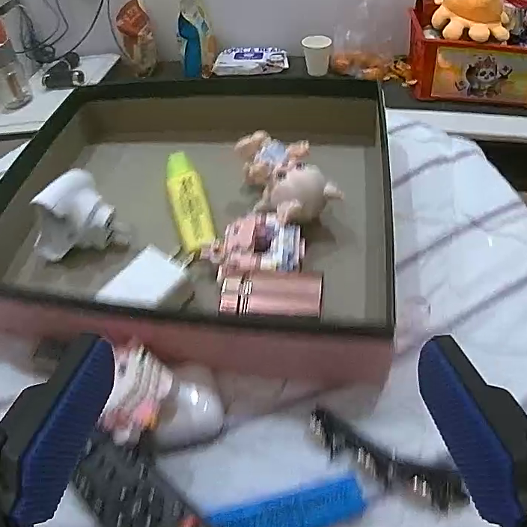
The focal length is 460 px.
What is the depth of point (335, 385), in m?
0.237
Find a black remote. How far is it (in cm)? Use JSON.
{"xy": [153, 515], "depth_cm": 17.2}
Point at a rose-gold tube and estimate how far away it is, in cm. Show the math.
Pixel: (272, 296)
Opposite edges: (222, 292), (321, 295)
Span in pixels = sqrt((321 - 222)^2 + (295 - 292)^2) = 99 px
True span: about 5.0 cm
Distance = focal length * true span / span in pixels = 460 * 5.0 / 99 = 23.2 cm
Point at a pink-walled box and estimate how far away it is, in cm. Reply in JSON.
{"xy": [272, 350], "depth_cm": 22.3}
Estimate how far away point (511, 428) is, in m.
0.071
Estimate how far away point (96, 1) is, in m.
1.148
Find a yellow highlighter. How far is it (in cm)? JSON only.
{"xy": [189, 195], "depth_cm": 33.4}
